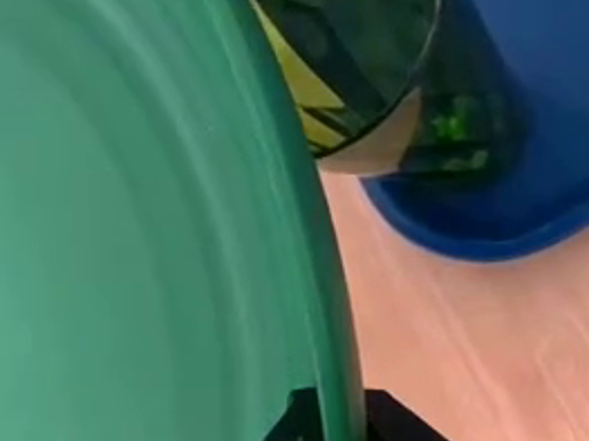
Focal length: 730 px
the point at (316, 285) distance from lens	8.5 centimeters
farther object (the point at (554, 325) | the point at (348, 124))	the point at (554, 325)
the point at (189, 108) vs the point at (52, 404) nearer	the point at (189, 108)
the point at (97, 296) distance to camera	14.6 centimeters
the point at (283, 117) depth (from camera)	8.9 centimeters
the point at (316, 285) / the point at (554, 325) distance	26.9 centimeters
